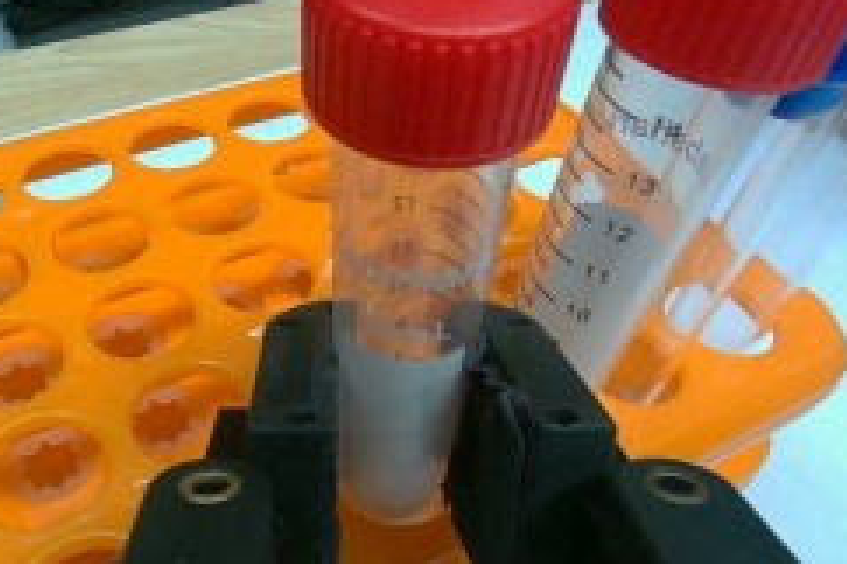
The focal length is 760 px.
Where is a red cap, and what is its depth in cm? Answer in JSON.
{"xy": [442, 1], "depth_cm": 4.6}
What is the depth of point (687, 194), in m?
0.074
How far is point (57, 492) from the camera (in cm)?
11.1
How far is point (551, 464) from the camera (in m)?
0.072
